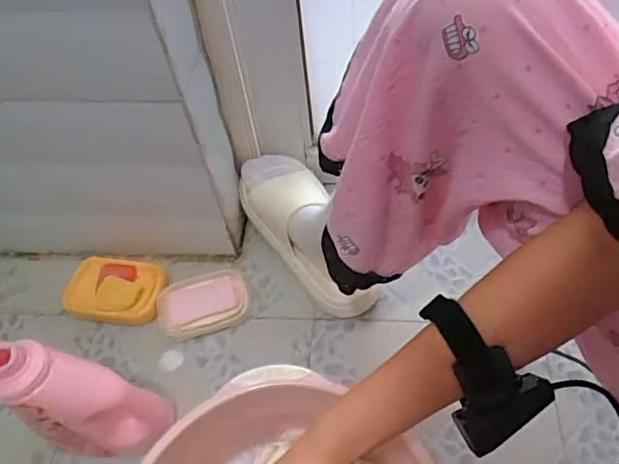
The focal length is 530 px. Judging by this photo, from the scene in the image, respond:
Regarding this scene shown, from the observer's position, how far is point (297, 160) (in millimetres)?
801

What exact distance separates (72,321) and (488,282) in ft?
2.066

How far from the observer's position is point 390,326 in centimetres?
71.5

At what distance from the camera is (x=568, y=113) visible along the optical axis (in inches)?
12.73

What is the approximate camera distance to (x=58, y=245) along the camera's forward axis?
80.2 centimetres

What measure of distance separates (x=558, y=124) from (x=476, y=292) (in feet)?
0.396

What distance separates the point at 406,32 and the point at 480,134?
87 millimetres

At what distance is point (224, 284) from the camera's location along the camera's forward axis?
763mm

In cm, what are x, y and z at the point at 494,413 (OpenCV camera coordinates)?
(13.1, 12.8, 37.1)

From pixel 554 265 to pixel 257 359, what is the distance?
46.4 centimetres

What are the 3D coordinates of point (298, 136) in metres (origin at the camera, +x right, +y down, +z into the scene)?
(-0.016, -0.141, 0.783)

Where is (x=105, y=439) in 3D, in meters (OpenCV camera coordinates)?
(-0.224, 0.228, 0.600)

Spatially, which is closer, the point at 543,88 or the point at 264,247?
the point at 543,88

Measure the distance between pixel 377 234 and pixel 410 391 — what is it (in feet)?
0.597

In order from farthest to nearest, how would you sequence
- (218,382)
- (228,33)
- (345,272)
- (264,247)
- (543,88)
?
(264,247), (218,382), (228,33), (345,272), (543,88)

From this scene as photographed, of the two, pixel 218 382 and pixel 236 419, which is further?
pixel 218 382

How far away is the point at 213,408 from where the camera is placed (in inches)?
21.41

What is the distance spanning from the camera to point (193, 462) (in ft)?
1.853

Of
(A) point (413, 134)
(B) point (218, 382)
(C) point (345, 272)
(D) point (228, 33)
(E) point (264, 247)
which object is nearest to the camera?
(A) point (413, 134)

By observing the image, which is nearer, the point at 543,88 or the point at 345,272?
the point at 543,88

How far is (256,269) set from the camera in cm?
78.8

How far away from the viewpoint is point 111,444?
1.992ft

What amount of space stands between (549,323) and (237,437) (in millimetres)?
379
